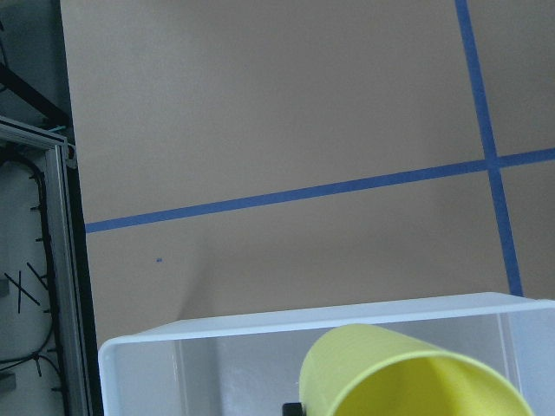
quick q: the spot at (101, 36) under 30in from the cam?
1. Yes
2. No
1.
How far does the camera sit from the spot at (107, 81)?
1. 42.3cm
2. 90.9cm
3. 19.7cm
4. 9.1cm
1.
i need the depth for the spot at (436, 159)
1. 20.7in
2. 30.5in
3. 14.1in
3.
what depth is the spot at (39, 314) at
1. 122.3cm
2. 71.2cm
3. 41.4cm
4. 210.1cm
1.
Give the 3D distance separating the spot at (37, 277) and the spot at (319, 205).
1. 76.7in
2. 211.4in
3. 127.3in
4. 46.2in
4.
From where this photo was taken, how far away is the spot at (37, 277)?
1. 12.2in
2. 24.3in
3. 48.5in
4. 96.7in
3.
